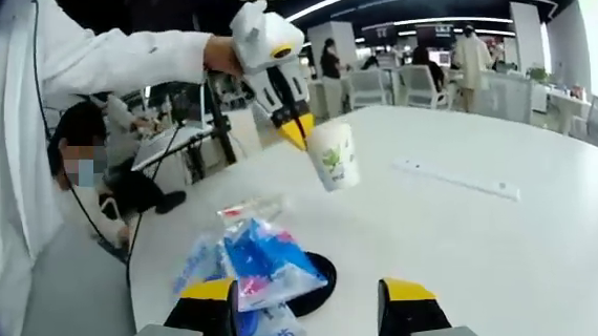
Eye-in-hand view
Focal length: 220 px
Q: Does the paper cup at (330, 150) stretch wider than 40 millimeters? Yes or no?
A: Yes
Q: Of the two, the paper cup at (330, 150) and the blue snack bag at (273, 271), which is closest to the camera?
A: blue snack bag
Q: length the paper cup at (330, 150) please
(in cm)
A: 8.9
